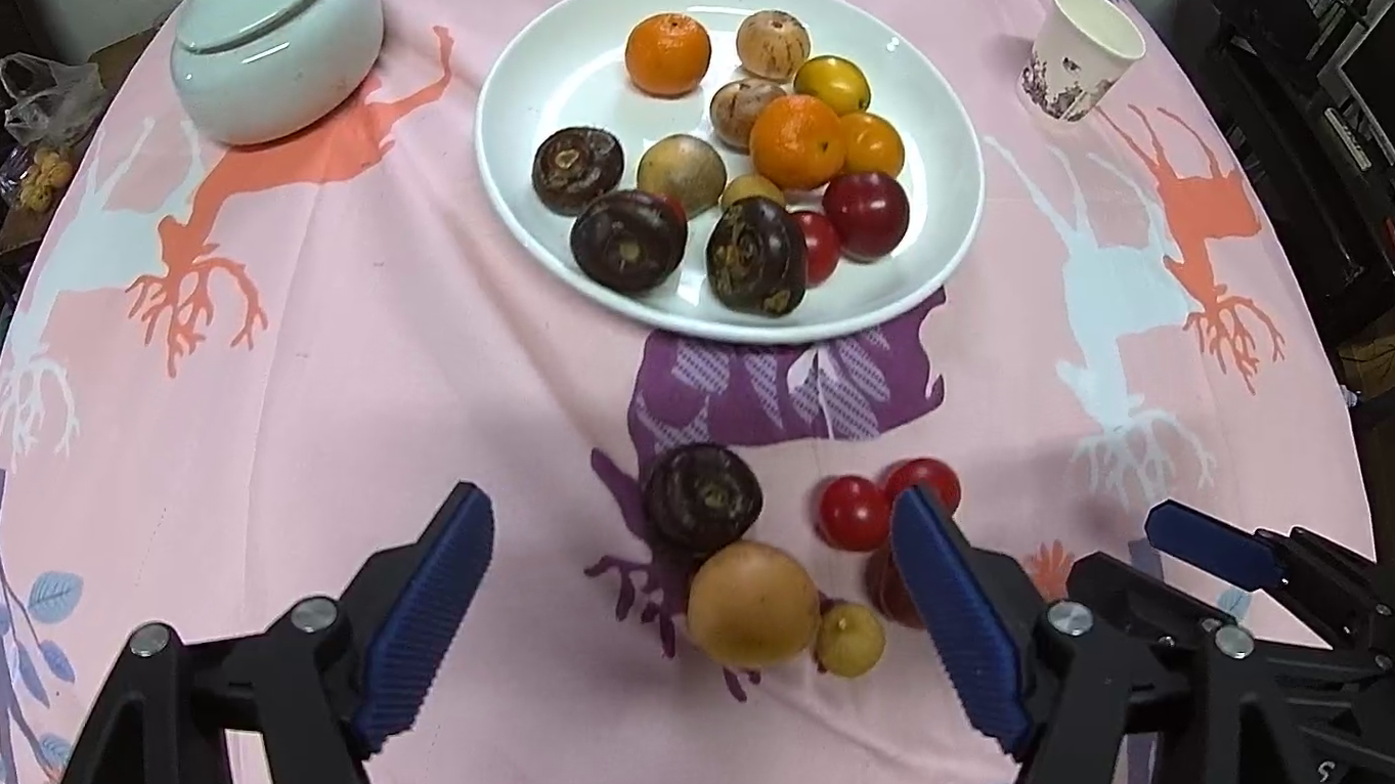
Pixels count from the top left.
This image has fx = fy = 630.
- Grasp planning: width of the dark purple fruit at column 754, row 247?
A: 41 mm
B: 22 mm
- A
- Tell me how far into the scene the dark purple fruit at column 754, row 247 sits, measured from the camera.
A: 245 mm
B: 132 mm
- A
